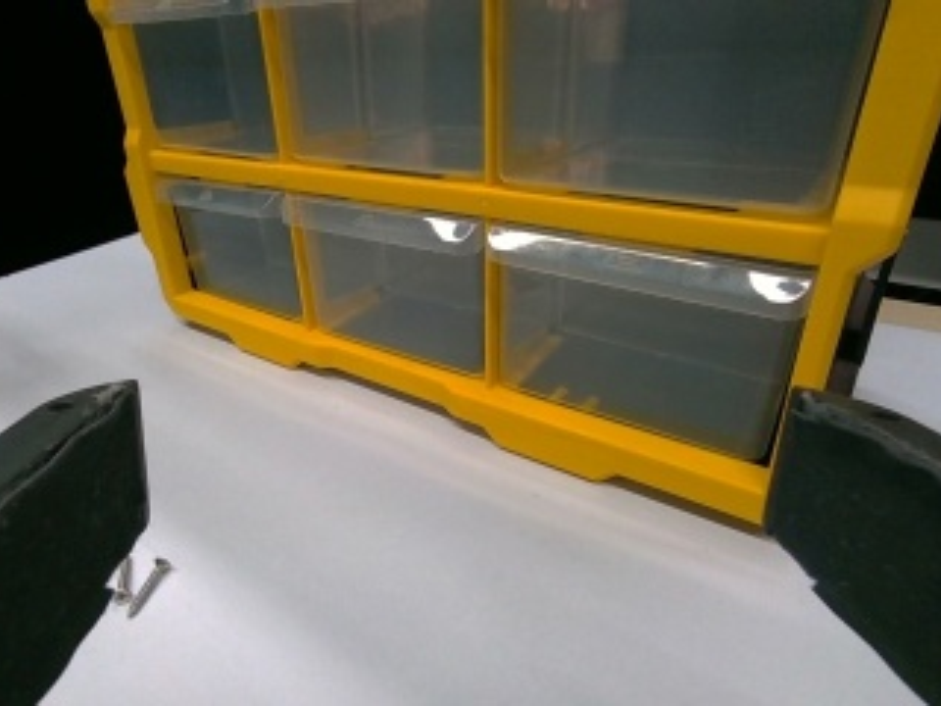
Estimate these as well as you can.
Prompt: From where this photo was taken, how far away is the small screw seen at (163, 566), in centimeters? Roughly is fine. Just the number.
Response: 25

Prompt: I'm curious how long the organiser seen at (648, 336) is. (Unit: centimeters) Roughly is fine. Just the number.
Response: 11

